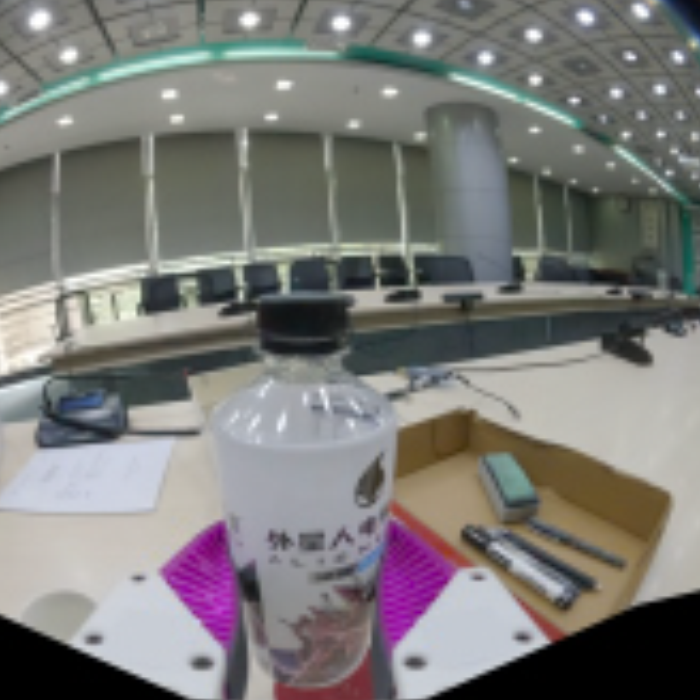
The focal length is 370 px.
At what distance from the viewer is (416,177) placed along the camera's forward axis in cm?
629.6

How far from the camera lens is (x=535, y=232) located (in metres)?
7.834

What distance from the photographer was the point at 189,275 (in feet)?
14.689

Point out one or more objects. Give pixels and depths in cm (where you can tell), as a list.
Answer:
- shallow cardboard box (591, 514): 33.6 cm
- water bottle (300, 497)

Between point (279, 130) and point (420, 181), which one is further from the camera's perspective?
point (420, 181)

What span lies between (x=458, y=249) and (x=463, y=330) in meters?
2.639

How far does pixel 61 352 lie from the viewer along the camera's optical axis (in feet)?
4.771

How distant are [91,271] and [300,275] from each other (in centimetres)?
292.6

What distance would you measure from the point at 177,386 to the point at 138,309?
315.5 cm

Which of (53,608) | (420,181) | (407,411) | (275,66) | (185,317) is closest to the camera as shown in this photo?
(53,608)

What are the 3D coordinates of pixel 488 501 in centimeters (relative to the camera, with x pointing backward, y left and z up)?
(-39.7, -17.0, -17.6)

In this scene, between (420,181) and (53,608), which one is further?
(420,181)

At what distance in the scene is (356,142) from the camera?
5.599m

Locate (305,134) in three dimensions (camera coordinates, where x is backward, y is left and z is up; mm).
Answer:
(-5145, 612, 3415)

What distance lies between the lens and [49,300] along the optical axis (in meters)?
3.685

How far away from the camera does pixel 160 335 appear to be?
1611mm

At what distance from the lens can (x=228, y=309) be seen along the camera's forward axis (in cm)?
195.9

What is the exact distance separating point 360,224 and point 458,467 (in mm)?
5940
